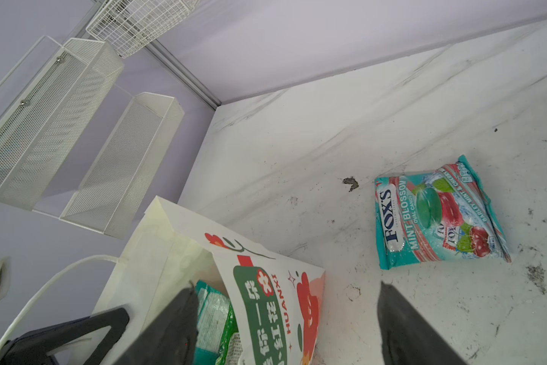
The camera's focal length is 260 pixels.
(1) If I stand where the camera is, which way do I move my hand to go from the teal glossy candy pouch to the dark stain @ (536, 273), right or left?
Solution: right
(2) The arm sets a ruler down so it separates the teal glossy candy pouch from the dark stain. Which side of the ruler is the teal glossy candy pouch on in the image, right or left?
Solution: left
